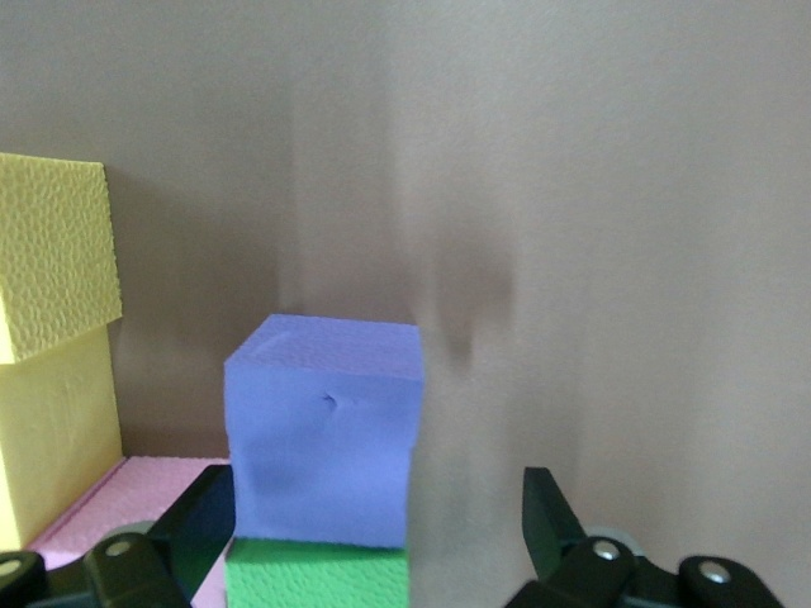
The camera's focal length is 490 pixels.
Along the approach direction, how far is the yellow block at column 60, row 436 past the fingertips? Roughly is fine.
Approx. 1 cm

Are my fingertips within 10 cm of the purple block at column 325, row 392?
Yes

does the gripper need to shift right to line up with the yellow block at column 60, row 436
No

